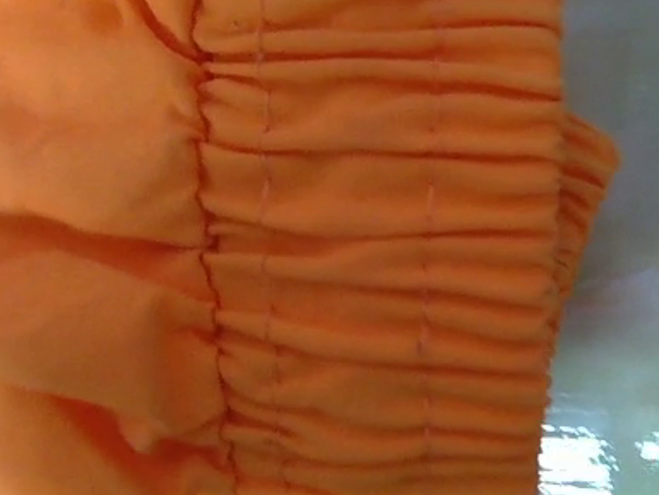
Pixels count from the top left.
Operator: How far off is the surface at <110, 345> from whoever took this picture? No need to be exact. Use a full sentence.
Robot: Measured from the camera, the surface at <110, 345> is 9 centimetres away.
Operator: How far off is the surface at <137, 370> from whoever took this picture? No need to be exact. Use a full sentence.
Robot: Measured from the camera, the surface at <137, 370> is 9 centimetres away.
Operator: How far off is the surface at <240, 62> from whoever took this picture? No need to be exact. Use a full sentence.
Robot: Measured from the camera, the surface at <240, 62> is 9 centimetres away.
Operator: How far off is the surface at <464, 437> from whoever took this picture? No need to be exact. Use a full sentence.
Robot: Measured from the camera, the surface at <464, 437> is 9 centimetres away.
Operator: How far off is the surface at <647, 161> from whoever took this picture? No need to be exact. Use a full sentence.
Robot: Measured from the camera, the surface at <647, 161> is 10 centimetres away.
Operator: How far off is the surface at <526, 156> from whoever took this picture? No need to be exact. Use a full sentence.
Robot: Measured from the camera, the surface at <526, 156> is 8 centimetres away.
